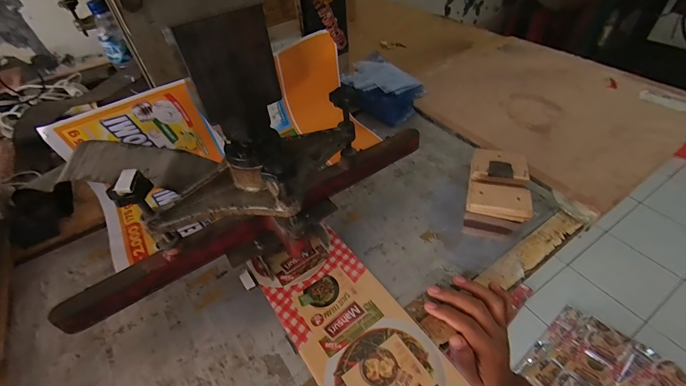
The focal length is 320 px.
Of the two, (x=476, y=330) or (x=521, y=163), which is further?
(x=521, y=163)

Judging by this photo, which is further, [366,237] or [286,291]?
[366,237]

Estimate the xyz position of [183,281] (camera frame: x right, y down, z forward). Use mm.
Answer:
(-213, 118, 434)

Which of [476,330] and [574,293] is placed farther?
[574,293]

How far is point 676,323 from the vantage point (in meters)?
1.262

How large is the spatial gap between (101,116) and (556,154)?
2.373 ft

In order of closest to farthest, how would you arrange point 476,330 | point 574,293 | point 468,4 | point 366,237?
1. point 476,330
2. point 366,237
3. point 574,293
4. point 468,4

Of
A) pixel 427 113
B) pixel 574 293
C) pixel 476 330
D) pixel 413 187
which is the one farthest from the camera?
pixel 574 293

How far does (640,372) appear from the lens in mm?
1053

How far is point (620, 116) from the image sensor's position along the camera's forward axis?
2.026ft

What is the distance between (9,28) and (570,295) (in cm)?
240.5

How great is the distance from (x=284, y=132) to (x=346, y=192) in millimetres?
207

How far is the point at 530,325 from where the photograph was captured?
127.4cm

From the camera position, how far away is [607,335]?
1162mm

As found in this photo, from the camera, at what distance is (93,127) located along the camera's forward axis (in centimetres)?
48.8

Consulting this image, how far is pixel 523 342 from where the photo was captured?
1248mm

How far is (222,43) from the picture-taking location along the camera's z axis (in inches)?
9.75

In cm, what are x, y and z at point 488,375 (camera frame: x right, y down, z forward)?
(15.9, 20.0, 35.6)

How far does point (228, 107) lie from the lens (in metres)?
0.281

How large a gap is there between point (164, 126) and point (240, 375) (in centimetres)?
41.1

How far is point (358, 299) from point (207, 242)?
19.0 centimetres

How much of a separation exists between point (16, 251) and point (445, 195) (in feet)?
2.137

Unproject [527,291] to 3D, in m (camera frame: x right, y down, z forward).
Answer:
(0.769, 0.410, 1.354)
